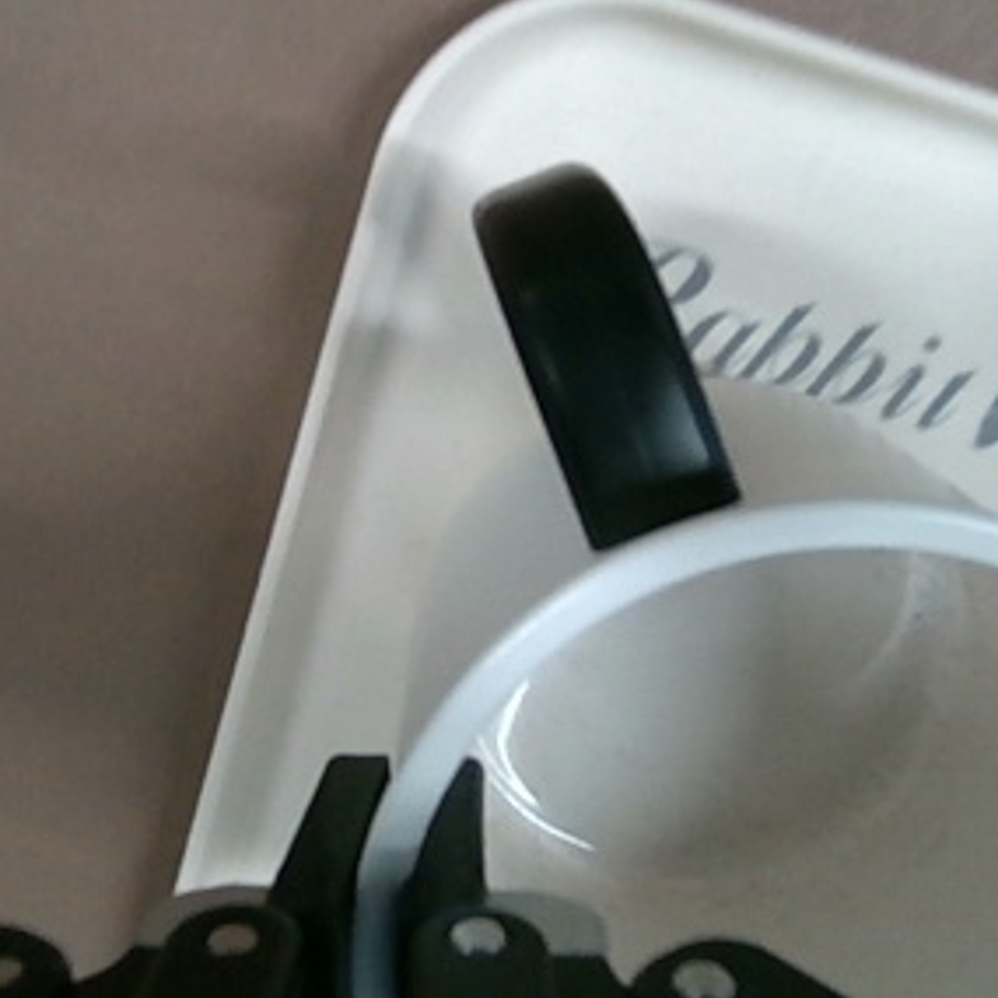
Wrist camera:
Query: What length does the black loop handle have?
A. 8.2 cm
B. 12.3 cm
C. 5.4 cm
D. 3.6 cm
Result: D
Query: What's farther from the viewpoint: the black loop handle or the cup?
A. the black loop handle
B. the cup
Result: B
Query: Looking at the picture, what's the actual width of the black loop handle, in centimetres?
Result: 1.4 cm
